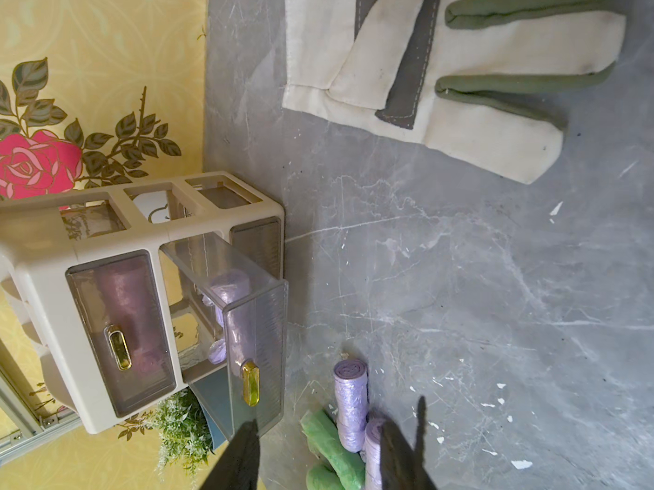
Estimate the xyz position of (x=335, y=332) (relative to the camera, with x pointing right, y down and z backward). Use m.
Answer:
(0.010, 0.100, -0.380)

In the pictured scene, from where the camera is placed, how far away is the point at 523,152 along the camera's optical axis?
191 mm

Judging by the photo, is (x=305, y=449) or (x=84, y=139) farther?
(x=305, y=449)

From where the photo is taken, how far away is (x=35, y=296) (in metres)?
0.245

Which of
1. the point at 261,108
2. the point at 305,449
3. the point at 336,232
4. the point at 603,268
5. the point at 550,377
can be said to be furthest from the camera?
the point at 305,449

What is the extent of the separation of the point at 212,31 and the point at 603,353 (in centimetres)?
51.6

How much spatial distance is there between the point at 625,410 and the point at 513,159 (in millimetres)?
153

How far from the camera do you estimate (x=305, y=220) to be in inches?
14.74

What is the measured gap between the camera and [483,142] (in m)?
0.205

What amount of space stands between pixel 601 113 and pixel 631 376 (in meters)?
0.137

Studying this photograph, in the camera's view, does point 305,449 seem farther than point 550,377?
Yes

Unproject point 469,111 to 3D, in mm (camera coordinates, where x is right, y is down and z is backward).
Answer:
(89, -78, -207)

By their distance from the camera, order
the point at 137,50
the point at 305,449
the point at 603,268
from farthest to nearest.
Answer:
the point at 305,449
the point at 137,50
the point at 603,268

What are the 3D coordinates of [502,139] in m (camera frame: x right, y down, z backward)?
(0.105, -0.059, -0.197)

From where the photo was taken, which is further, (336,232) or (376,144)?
(336,232)

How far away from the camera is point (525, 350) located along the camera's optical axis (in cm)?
22.3

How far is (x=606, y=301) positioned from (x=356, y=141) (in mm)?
204

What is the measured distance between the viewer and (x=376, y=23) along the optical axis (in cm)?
23.5

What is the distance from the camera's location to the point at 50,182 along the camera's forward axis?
459 mm

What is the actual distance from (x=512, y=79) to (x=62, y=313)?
0.373m

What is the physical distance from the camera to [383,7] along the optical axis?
9.01 inches

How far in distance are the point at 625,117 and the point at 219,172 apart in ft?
1.430

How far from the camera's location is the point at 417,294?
0.913 ft
